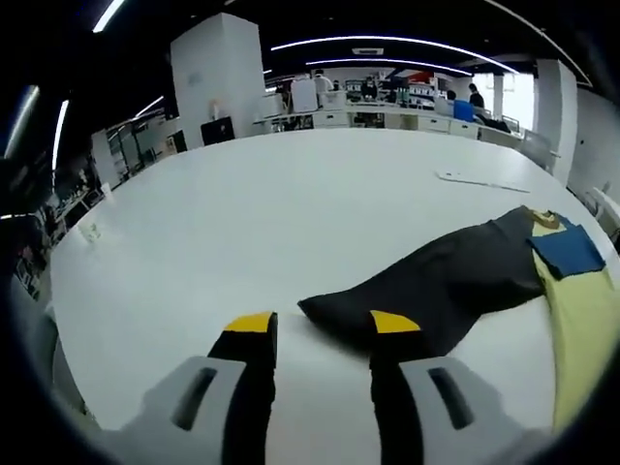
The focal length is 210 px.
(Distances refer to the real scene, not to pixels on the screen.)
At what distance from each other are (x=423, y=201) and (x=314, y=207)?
183mm

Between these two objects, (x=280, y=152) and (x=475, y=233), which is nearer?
(x=475, y=233)

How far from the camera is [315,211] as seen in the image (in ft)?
1.027

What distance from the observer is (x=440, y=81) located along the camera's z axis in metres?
3.511

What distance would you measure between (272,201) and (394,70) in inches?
241.83

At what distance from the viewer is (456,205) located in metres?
0.287

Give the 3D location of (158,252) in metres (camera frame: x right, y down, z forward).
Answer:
(-0.281, 0.042, 0.274)

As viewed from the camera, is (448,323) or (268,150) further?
(268,150)

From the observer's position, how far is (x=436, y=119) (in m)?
1.764

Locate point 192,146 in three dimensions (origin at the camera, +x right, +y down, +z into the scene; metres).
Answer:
(-1.877, -1.204, 2.425)

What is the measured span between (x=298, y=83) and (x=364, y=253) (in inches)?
91.41

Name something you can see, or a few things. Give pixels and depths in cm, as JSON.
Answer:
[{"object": "white counter", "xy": [271, 213], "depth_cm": 32.4}]

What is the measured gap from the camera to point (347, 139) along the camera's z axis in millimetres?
691

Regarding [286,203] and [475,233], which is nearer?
[475,233]

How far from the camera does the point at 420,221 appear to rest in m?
0.266

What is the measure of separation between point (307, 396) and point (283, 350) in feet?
0.150

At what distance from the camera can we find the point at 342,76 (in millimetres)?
4501

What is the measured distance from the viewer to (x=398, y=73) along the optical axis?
163.37 inches
